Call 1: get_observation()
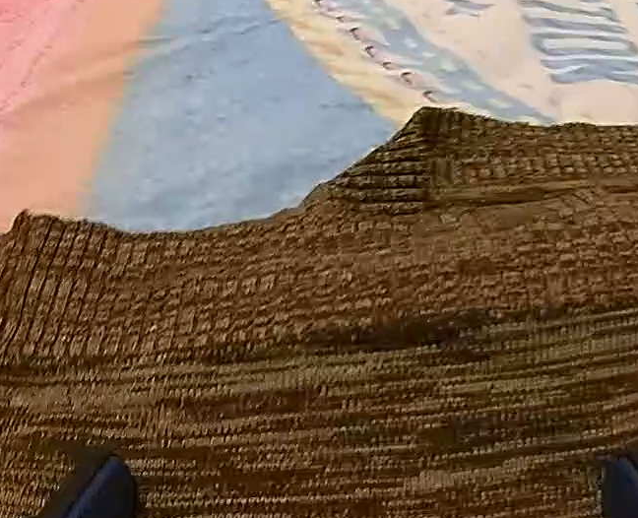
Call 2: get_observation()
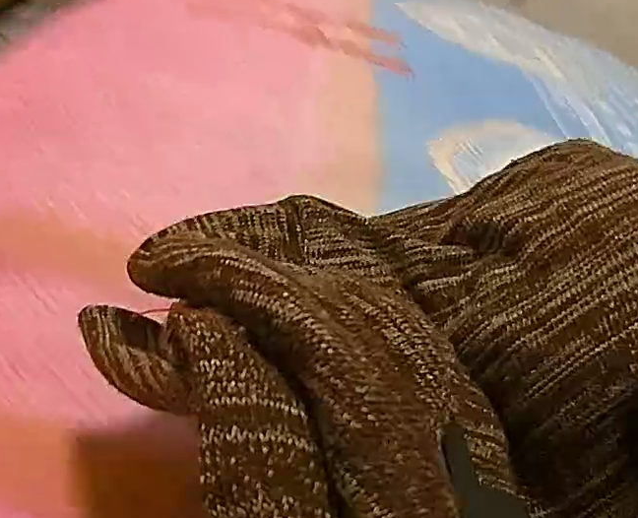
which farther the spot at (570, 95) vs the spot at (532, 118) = spot at (570, 95)
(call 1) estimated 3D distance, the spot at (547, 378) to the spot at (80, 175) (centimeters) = 15.3
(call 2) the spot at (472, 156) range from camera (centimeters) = 54.6
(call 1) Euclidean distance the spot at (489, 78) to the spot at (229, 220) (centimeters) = 10.9
